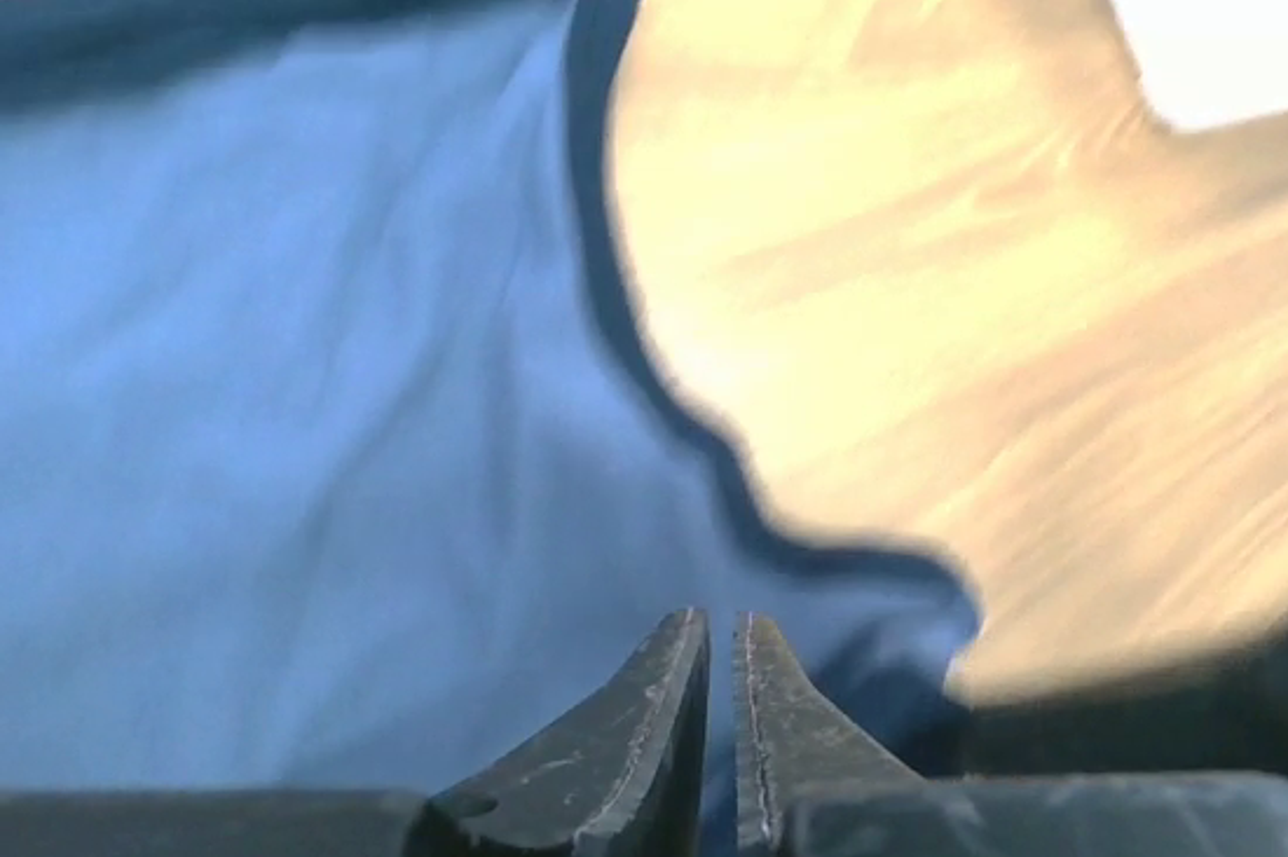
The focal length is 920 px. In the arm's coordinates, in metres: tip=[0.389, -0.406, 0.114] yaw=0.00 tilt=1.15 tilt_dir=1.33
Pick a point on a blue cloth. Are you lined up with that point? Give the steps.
Blue cloth: pixel (357, 481)
Spot straight below the gripper: (560, 660)
Gap right in the picture ≈ -0.050 m
Gap up in the picture ≈ 0.041 m
Picture right, in the arm's axes = (cos(yaw), sin(yaw)) = (cos(0.00), sin(0.00)) = (1.000, 0.000)
Picture up, in the arm's axes = (-sin(yaw), cos(yaw)) = (0.000, 1.000)
Move = gap right · picture right + gap up · picture up = -0.050 · (1.000, 0.000) + 0.041 · (0.000, 1.000) = (-0.050, 0.041) m
Goal = tip + move = (0.389, -0.406) + (-0.050, 0.041) = (0.339, -0.365) m
Distance to move = √((-0.050)² + 0.041²) = 0.065 m
Lined up (within 0.02 m)? 0.065 ≥ 0.02, so no
